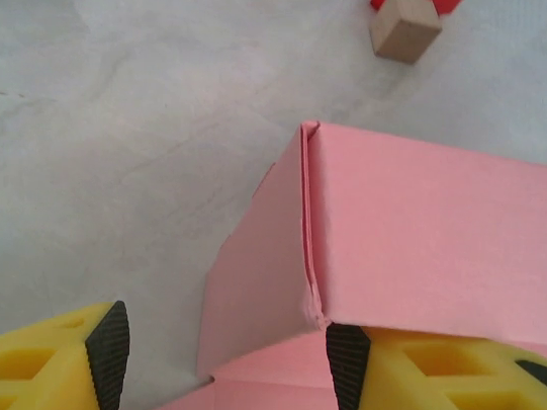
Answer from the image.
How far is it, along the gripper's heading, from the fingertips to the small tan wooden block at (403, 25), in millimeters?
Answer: 188
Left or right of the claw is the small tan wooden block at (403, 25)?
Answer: right
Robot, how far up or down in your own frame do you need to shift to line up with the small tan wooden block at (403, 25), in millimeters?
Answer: up: 48
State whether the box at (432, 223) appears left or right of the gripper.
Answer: right
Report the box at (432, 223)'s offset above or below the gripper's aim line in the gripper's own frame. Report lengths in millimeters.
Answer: up: 31
